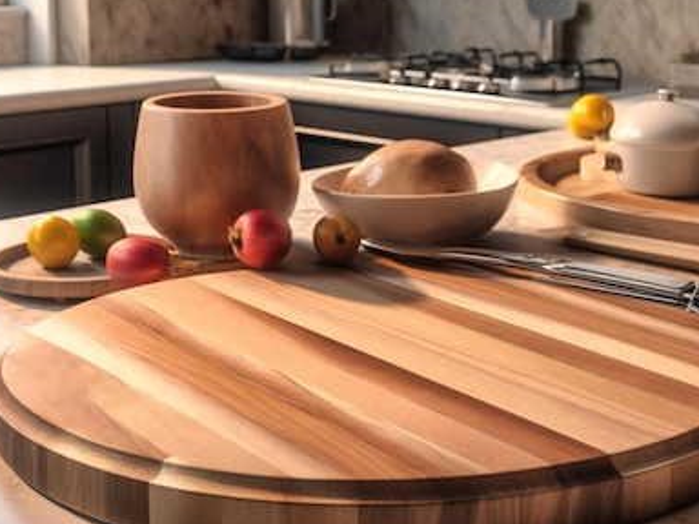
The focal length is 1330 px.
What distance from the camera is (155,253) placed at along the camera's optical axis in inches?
44.2

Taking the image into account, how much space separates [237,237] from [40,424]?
0.39 meters

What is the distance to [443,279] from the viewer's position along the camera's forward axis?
3.58 ft

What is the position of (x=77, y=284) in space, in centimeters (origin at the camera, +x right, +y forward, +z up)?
(-23, 112, -2)

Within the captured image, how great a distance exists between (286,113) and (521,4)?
2.23 metres

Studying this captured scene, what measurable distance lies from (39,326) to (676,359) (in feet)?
1.45

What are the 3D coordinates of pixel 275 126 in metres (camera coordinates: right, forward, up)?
(-0.07, 1.22, 0.12)

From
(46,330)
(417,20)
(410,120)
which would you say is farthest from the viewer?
(417,20)

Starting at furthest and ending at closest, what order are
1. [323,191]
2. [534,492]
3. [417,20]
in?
[417,20]
[323,191]
[534,492]

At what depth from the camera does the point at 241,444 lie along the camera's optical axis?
0.72 meters

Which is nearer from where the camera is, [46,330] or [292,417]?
[292,417]

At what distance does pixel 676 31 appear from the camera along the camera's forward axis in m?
3.06

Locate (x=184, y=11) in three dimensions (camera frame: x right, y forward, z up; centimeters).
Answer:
(-44, 359, 67)

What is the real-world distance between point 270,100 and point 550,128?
131 centimetres

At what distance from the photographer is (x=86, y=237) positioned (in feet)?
3.96

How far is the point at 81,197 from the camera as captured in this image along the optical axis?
286 centimetres

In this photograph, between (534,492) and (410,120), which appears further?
(410,120)

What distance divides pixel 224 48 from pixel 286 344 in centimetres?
277

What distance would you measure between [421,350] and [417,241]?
0.34 m

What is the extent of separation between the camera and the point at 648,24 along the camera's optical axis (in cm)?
311

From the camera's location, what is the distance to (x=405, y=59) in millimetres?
3111

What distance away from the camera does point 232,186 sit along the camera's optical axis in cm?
120

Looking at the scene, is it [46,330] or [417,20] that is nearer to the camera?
[46,330]
